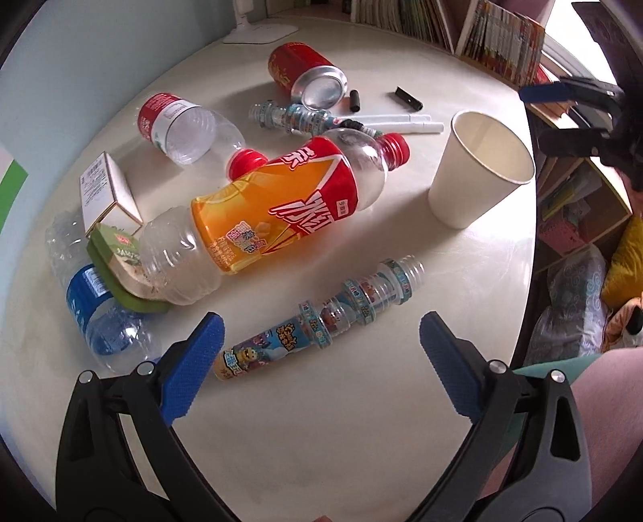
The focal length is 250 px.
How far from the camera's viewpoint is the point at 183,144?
0.196m

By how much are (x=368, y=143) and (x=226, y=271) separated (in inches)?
5.20

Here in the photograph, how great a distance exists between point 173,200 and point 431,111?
32.3cm

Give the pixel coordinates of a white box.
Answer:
(107,193)

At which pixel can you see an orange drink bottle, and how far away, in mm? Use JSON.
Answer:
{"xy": [273, 205], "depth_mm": 143}

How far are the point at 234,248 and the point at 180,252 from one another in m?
0.035

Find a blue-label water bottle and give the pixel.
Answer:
(97, 317)

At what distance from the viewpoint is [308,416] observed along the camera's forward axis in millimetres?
147

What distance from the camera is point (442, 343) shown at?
8.3 cm

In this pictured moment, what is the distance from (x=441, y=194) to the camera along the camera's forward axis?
7.12 inches

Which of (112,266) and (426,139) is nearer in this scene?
(112,266)

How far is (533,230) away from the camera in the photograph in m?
0.201

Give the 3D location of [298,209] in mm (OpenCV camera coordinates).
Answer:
(-14, -26, 148)

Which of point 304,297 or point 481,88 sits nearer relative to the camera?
point 304,297

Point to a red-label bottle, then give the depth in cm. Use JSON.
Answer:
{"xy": [181, 125], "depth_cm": 18.2}

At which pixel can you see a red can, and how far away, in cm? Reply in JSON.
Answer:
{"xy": [310, 76], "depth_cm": 20.0}

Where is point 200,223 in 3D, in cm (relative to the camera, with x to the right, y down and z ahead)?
(-7.3, -1.7, 13.5)

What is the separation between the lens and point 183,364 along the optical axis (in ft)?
0.226

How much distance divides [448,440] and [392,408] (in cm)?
6.3

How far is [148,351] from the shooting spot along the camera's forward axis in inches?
6.27

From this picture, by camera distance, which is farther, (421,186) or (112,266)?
(421,186)

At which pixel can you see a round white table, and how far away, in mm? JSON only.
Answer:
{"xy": [322, 434], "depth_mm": 141}

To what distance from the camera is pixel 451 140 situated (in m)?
0.138
